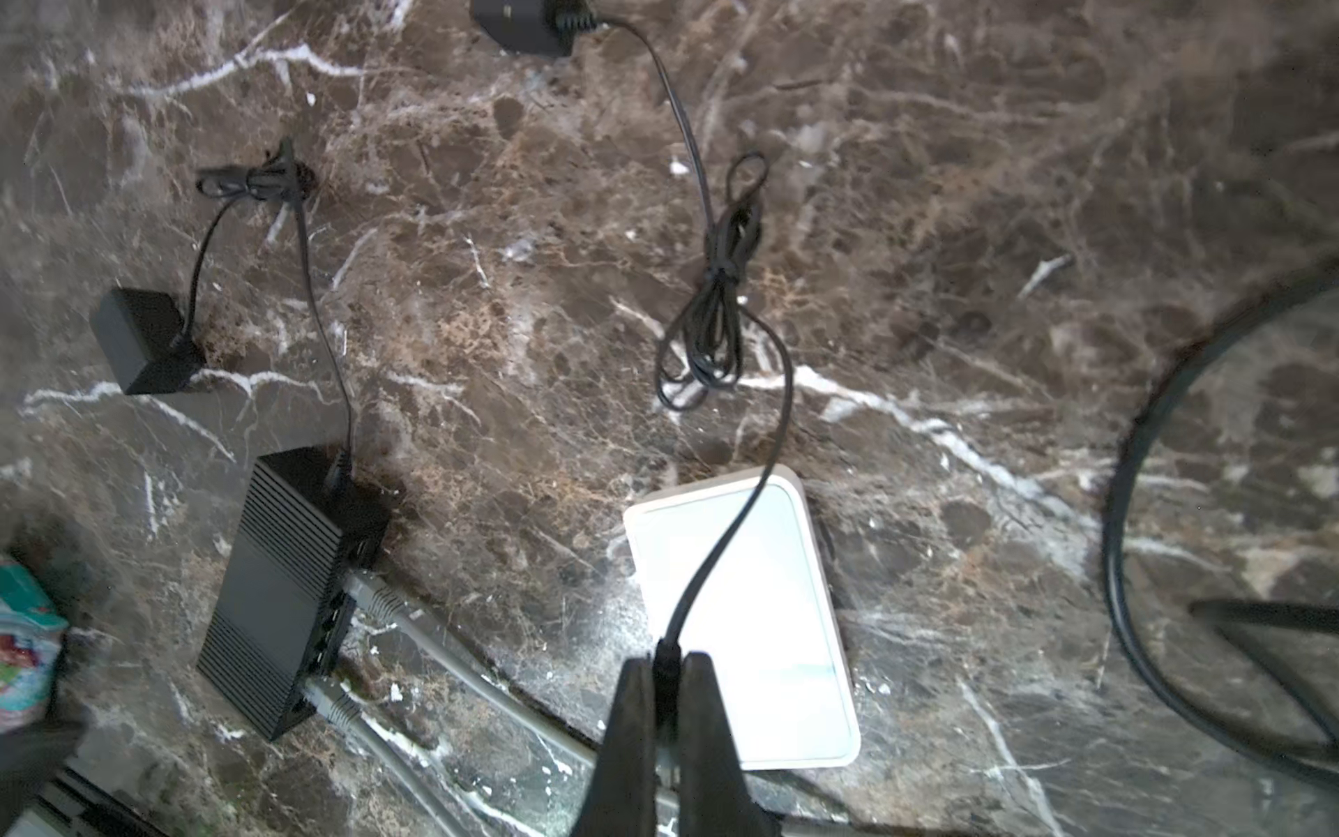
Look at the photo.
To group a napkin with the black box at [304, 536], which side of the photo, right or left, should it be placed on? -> left
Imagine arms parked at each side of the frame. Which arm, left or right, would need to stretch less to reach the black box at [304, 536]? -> left
